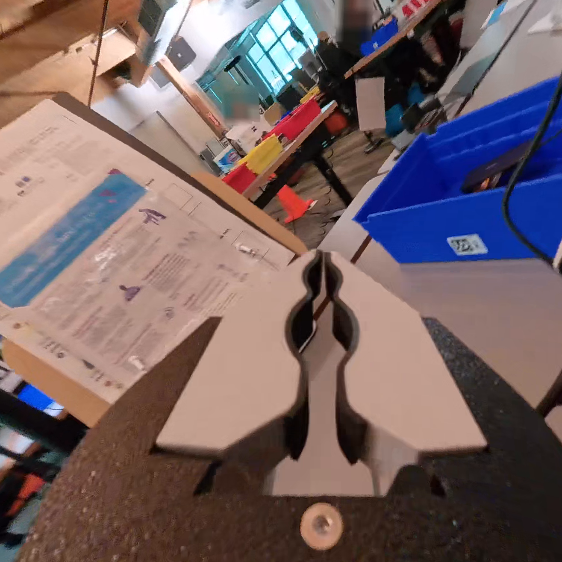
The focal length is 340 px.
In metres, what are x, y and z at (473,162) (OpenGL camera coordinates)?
(0.304, 0.184, -0.503)

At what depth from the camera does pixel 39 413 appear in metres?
0.732

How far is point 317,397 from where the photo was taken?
0.428 meters

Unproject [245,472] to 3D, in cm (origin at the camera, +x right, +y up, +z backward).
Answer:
(-0.6, -3.6, -6.6)

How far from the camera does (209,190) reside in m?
0.524

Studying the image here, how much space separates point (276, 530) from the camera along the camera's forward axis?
49 millimetres

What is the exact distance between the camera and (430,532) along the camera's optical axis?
0.046m

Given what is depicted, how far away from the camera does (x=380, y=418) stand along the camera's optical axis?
0.067 metres

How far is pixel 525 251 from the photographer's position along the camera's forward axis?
13.20 inches

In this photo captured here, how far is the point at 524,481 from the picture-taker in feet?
0.175

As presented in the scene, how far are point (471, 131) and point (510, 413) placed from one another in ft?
1.753

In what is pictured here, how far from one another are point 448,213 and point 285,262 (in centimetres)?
22.7

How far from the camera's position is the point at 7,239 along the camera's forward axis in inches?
18.51

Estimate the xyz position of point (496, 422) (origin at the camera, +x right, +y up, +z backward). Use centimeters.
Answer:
(4.4, -2.8, -6.3)

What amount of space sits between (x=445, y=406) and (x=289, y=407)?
0.033 meters
